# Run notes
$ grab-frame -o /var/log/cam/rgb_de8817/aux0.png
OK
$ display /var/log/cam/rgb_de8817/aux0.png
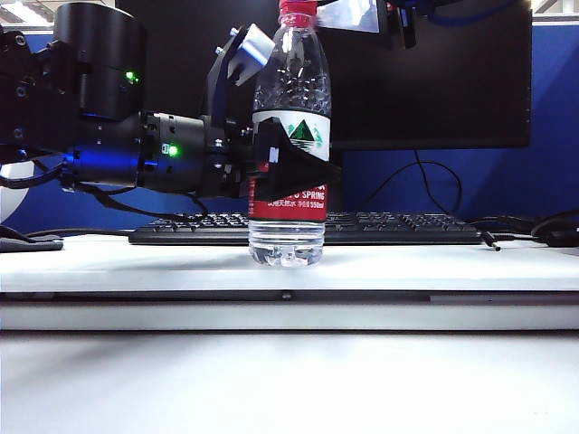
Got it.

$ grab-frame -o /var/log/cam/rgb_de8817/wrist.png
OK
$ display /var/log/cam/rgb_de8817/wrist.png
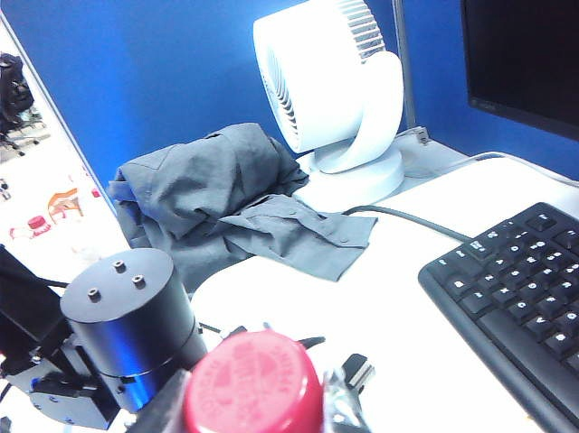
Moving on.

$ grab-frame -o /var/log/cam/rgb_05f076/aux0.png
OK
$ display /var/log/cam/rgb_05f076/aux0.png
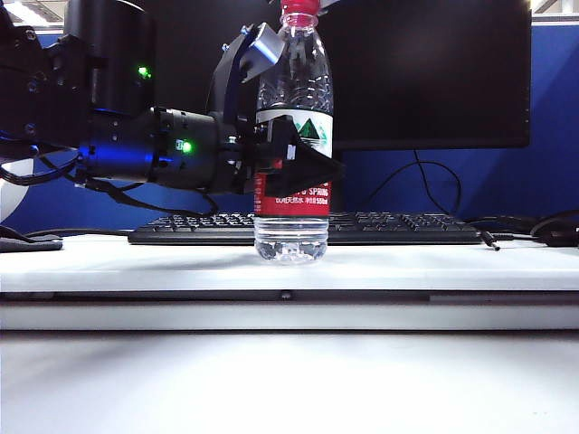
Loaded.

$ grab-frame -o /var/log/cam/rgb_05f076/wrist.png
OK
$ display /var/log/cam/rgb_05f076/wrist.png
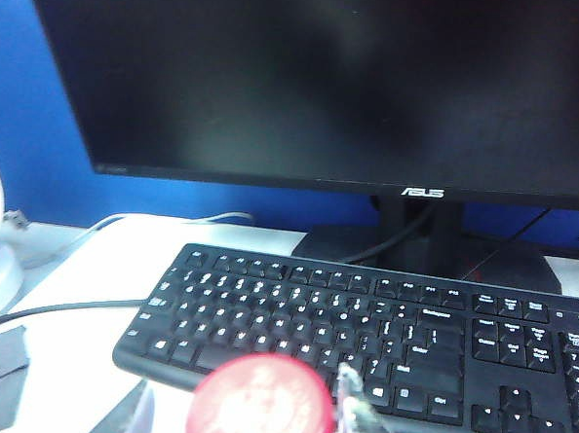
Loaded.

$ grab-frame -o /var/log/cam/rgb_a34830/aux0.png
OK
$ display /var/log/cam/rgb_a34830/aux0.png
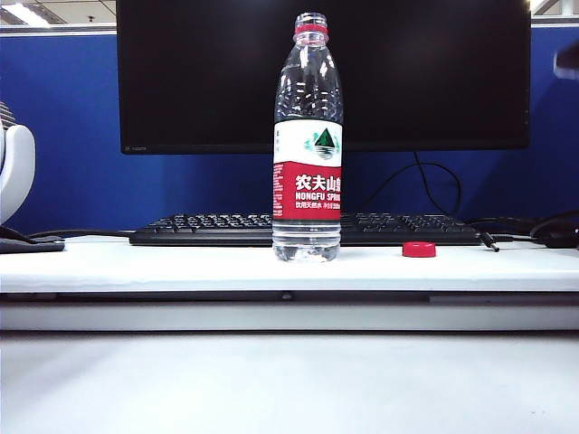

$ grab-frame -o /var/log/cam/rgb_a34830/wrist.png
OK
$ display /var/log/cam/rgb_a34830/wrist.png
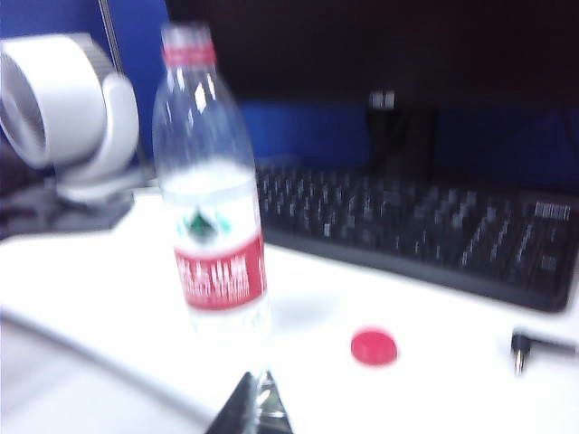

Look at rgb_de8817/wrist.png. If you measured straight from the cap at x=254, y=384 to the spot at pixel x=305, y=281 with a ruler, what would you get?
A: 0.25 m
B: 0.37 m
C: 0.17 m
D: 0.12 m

B

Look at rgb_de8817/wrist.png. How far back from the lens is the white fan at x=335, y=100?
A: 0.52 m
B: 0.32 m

A

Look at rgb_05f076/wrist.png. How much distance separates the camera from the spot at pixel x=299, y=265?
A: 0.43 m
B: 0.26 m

A

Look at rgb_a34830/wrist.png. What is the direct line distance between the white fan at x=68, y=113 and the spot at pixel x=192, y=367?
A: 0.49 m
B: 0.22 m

A

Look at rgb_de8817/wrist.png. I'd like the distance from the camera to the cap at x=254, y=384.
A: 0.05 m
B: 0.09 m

B

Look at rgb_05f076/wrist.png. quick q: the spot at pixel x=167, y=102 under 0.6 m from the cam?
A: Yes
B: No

A

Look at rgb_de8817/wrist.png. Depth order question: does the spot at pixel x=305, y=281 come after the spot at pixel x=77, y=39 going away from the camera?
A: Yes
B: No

B

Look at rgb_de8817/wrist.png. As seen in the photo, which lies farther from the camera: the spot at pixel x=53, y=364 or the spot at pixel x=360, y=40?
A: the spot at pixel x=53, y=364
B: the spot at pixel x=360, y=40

B

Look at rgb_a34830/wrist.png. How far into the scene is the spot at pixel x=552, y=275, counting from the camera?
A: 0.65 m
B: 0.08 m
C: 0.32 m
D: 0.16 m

C

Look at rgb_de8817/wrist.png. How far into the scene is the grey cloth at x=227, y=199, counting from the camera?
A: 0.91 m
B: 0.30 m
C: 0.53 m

C

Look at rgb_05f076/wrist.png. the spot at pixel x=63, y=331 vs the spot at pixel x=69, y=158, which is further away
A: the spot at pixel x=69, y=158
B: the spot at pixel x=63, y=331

A

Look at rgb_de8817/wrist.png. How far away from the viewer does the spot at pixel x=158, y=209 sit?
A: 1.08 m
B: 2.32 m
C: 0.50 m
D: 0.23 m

C

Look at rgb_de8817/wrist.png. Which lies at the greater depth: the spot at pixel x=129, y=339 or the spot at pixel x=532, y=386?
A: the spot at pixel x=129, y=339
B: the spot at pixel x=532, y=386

B

